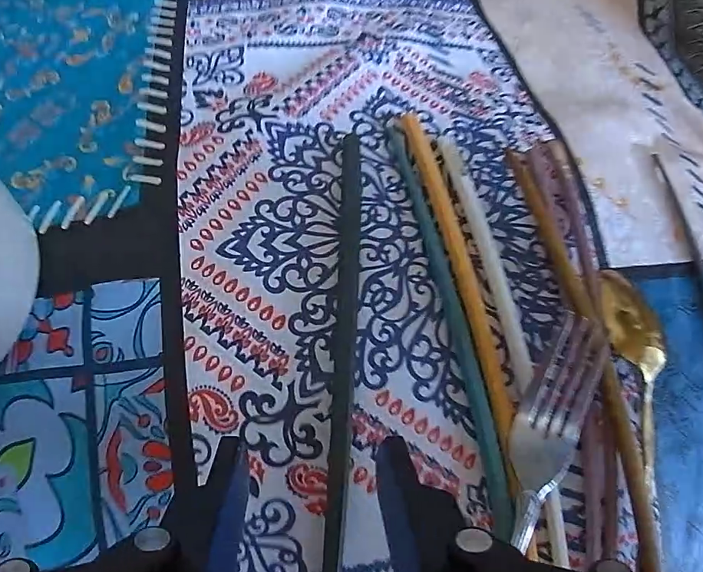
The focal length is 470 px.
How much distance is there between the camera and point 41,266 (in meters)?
0.149

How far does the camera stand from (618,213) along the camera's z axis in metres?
0.195

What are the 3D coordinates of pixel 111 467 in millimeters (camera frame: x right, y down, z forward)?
(-75, 56, 126)

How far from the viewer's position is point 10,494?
115 millimetres

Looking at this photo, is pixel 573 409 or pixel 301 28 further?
pixel 301 28

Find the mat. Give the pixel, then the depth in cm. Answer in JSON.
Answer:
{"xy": [42, 21], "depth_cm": 20.6}

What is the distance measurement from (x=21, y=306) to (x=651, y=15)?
45.7cm

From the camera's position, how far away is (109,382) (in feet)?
0.450

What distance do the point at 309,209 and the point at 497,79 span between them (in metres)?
0.130

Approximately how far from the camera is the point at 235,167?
0.173 metres

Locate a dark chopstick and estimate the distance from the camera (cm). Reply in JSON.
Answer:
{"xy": [340, 376], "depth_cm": 14.9}

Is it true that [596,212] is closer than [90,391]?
No

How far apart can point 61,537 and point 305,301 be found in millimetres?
115

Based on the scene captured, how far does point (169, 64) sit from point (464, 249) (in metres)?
0.159

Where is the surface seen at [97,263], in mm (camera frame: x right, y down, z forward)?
(-90, -10, 152)

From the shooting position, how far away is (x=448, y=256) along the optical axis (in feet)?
0.563

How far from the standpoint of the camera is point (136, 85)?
188 mm

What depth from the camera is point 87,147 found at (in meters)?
0.172

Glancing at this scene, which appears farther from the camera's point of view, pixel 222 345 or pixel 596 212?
pixel 596 212
